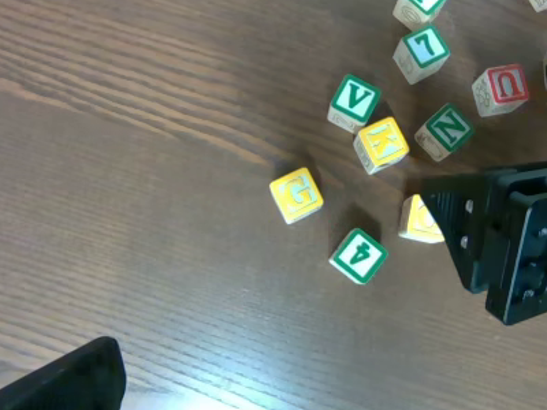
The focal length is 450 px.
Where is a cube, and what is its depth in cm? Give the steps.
Pixel: (360, 254)
Opposite edges: (342, 244), (377, 270)
Apparent size = sqrt((377 - 342)^2 + (270 - 244)^2) = 44 px
Real size ≈ 3.1 cm
Depth = focal length * real size / apparent size = 450 * 3.1 / 44 = 31.7 cm
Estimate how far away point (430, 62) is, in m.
0.345
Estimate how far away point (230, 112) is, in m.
0.354
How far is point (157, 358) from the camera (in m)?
0.322
